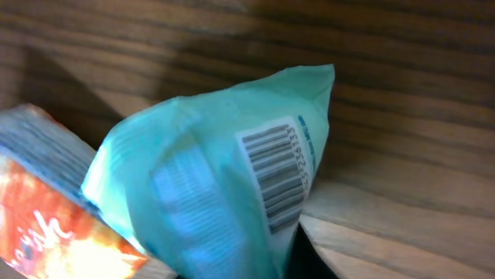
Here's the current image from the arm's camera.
Question: How far are the pincers' tips from the green packet?
Answer: 4.9 cm.

